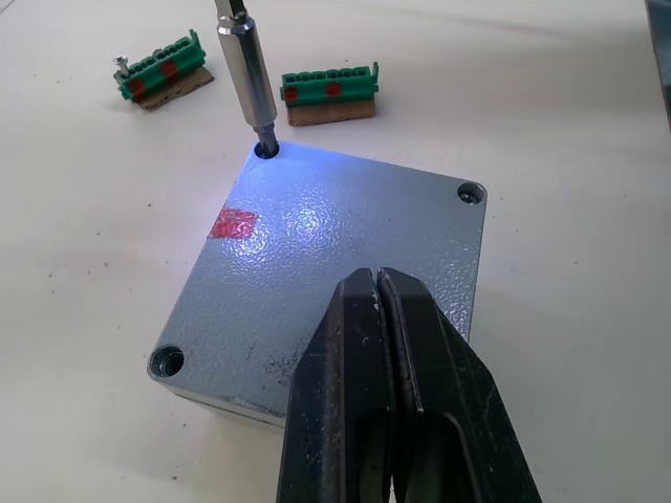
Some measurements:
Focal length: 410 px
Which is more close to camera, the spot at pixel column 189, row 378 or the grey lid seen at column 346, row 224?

I'd say the spot at pixel column 189, row 378.

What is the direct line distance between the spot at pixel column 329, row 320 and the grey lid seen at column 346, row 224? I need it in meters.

roughly 0.041 m

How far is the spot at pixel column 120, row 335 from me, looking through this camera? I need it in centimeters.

Close to 15.7 cm.

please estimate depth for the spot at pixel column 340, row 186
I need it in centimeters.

12.4 cm from the camera.

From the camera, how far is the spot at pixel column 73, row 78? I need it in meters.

0.231 m from the camera.

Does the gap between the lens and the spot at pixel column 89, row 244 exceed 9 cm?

Yes.

